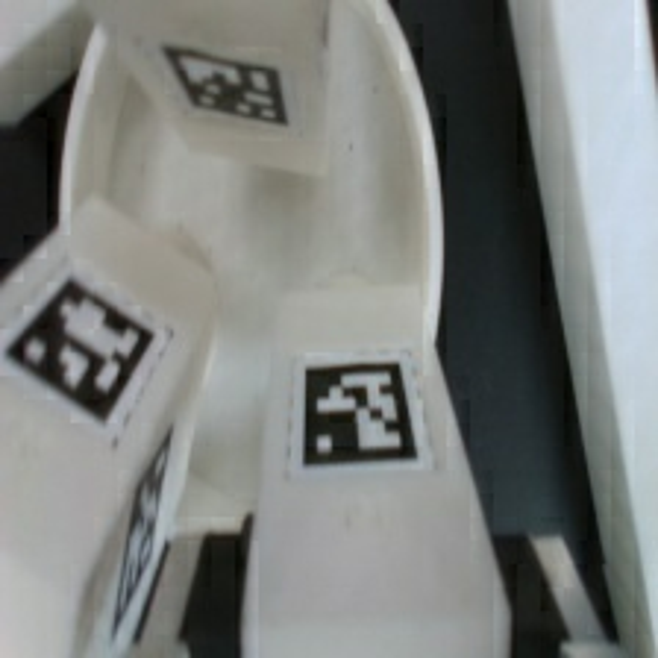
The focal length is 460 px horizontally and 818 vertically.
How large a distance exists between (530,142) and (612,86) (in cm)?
3.1

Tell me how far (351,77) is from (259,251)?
0.040 m

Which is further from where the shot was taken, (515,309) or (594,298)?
(515,309)

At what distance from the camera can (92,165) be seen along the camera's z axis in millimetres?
130

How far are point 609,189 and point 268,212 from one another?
92 millimetres

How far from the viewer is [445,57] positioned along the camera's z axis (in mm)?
141

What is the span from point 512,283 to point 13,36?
0.144 m

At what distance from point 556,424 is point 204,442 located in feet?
0.379

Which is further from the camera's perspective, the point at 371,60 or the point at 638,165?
the point at 371,60

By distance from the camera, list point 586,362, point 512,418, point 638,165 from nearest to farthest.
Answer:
point 638,165, point 586,362, point 512,418

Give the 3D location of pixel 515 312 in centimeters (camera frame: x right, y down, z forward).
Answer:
(5.9, -0.2, 15.0)

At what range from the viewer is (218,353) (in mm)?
147

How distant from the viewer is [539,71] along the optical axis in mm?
118

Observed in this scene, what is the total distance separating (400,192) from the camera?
13.8 centimetres

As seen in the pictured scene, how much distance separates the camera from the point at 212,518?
146mm

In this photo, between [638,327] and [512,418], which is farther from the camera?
[512,418]

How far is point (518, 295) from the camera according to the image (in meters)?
0.149

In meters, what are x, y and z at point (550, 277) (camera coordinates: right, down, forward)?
(0.069, -0.008, 0.147)

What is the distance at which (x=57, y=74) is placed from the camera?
0.447ft

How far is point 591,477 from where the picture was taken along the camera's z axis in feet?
0.503

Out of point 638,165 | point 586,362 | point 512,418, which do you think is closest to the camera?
point 638,165

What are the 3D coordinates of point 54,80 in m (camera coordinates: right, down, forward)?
(-0.083, -0.040, 0.138)

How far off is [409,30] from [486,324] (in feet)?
0.188
